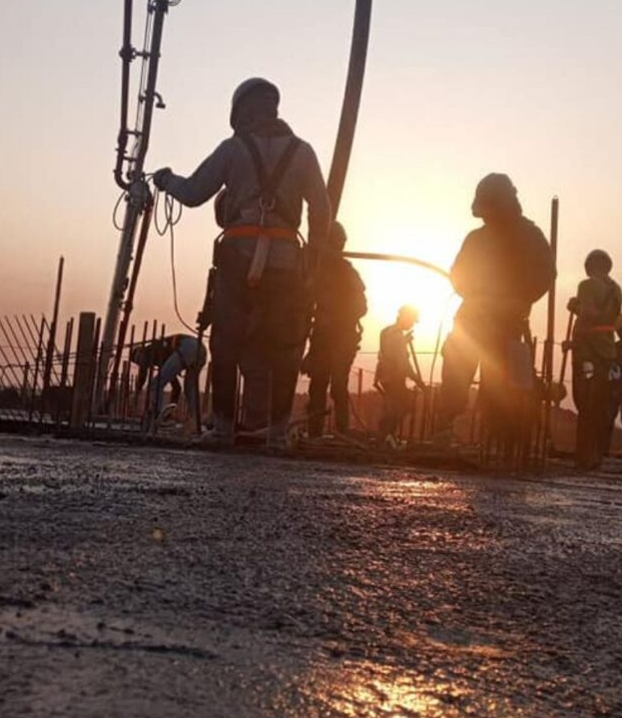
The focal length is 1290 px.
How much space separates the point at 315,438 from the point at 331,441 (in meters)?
0.44

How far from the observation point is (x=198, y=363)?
10.3 meters

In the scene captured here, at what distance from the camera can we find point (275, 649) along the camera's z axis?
172 centimetres

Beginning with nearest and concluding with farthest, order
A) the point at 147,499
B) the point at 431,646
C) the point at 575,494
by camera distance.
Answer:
the point at 431,646 → the point at 147,499 → the point at 575,494

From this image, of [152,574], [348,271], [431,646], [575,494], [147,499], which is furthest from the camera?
[348,271]

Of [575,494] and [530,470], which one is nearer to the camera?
[575,494]

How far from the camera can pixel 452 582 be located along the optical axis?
8.18ft

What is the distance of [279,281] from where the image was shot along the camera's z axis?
24.3ft

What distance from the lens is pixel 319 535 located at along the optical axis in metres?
3.05

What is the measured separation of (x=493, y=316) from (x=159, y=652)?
6.31 meters

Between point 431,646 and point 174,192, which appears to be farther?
point 174,192

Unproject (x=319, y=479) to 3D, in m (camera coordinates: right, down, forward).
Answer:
(0.04, 0.49, 5.21)

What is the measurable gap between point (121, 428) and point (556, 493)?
216 inches

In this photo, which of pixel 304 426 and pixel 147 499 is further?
pixel 304 426

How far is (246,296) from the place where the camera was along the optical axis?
7440mm

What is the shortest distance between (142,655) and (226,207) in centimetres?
607

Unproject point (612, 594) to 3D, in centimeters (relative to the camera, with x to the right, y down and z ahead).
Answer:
(59, 46, 255)

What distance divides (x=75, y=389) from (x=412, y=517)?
815 centimetres

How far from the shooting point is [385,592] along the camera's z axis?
7.48 ft

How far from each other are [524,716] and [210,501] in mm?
2338

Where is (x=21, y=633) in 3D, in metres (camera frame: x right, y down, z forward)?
(-0.37, 0.35, 1.66)

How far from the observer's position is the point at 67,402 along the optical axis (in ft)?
46.9

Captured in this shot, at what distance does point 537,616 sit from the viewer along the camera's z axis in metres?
2.19
